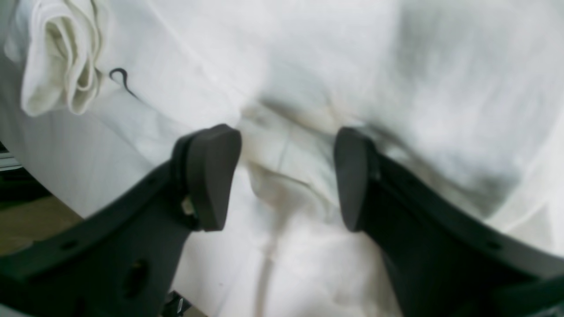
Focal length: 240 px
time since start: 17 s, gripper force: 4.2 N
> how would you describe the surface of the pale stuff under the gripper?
it's wrinkled, with soft folds and creases running through it.
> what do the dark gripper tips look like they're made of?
black plastic or rubber
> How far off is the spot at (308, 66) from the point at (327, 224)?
Approx. 3.0 inches.
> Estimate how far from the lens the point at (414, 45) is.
Approx. 4.0 inches.
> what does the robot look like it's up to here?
handling or folding cloth
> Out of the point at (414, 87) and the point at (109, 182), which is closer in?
The point at (414, 87).
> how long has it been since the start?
it's been 17 s since the start.
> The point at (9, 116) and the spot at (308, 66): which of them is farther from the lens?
The point at (9, 116).
